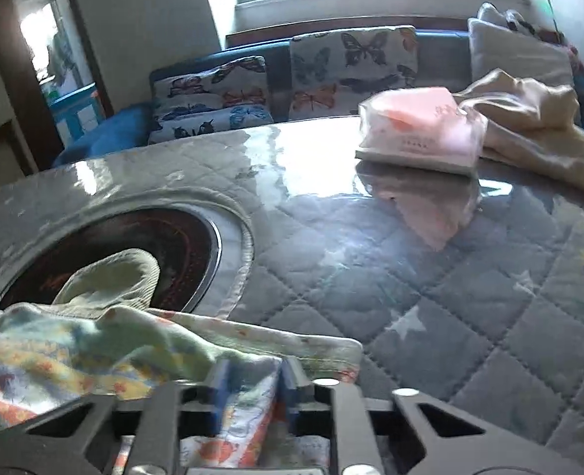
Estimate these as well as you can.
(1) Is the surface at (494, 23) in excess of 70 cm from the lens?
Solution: yep
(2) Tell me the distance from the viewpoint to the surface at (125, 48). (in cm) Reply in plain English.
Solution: The surface at (125, 48) is at a depth of 177 cm.
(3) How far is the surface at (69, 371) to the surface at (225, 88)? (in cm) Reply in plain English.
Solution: Straight-line distance, the surface at (69, 371) to the surface at (225, 88): 173 cm.
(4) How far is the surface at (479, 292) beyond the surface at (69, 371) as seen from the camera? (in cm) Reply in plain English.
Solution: Compared with the surface at (69, 371), the surface at (479, 292) is farther from the lens by 4 cm.
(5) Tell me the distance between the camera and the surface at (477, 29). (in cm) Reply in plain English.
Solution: The camera depth at the surface at (477, 29) is 142 cm.
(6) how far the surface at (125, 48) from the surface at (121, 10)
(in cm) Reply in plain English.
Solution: The Euclidean distance from the surface at (125, 48) to the surface at (121, 10) measures 25 cm.
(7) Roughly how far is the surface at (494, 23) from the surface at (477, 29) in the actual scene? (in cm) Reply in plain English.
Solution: A straight line from the surface at (494, 23) to the surface at (477, 29) would be 17 cm long.
